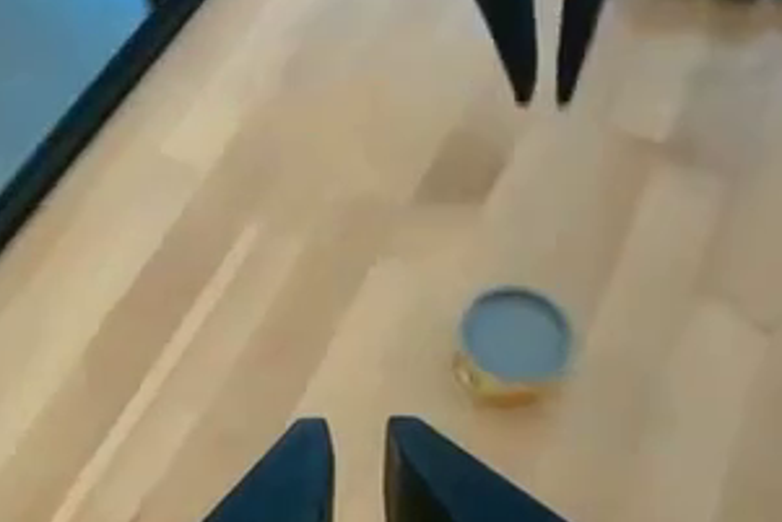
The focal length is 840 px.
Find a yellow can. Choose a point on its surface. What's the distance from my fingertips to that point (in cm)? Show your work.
Where the fingertips would meet: pixel (350, 454), depth ≈ 11.0 cm
Yellow can: pixel (515, 325), depth ≈ 50.0 cm
Ahead = object depth - fingertip depth = 50.0 - 11.0 = 39.0 cm
Right of the fingertips ≈ 13.4 cm
Down from the fingertips ≈ -0.8 cm
Straight-line distance = √(ahead² + right² + down²) = √(39.0² + 13.4² + (-0.8)²) = 41.2 cm
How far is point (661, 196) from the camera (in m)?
0.567
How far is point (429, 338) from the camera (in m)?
0.526
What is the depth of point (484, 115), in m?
0.619
